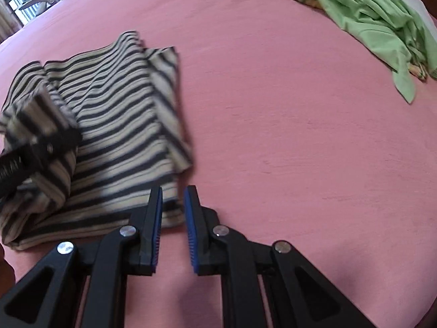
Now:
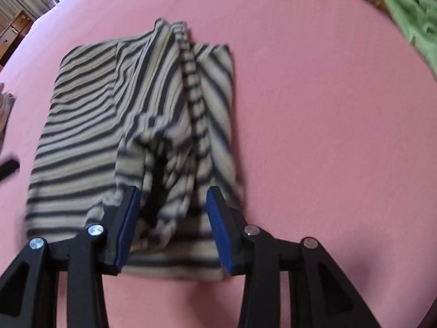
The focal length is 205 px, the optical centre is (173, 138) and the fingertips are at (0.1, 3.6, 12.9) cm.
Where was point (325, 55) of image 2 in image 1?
[260, 47]
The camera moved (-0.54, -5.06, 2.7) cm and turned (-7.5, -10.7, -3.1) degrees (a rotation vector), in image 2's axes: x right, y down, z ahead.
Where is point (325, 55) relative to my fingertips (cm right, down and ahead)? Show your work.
Match in image 1: (260, 47)
Lens distortion: too large to triangulate
Estimated depth ≈ 16.2 cm
Right of the camera ≈ 16.4 cm
Down from the camera ≈ -8.9 cm
From the fingertips = (right, down, depth) − fingertips = (16.4, -8.9, 16.2) − (0.1, 3.6, 12.9) = (16.3, -12.5, 3.3) cm
Between the fingers? no
